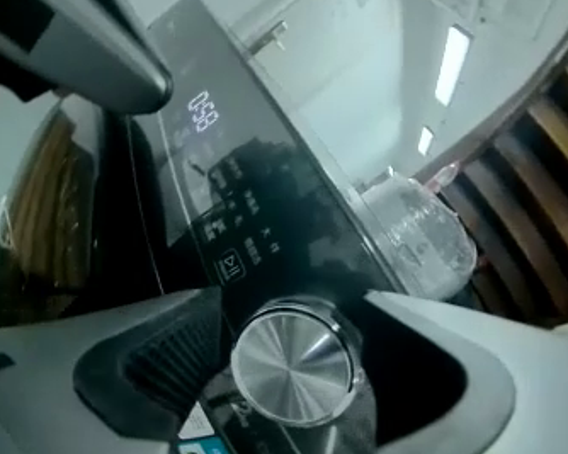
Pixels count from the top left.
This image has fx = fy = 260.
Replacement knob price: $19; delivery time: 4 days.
**Question:** quick check: the dial at x=296, y=366 or the point at x=512, y=73 closer to cam?
**Answer:** the dial at x=296, y=366

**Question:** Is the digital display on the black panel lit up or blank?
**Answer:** The digital display is lit up.

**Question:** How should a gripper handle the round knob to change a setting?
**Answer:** Grip its sides and turn gently.

**Question:** how far is it the point at x=259, y=182 to the dial at x=296, y=366
**Answer:** 0.10 meters

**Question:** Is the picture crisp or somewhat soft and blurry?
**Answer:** Somewhat soft and blurry.

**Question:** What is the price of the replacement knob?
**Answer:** $19

**Question:** Find the distance between the point at x=391, y=11 and the camera.
**Answer:** 1.54 meters

**Question:** Judging by depth only, is the point at x=295, y=89 nearer to the viewer than the point at x=203, y=194?
**Answer:** no

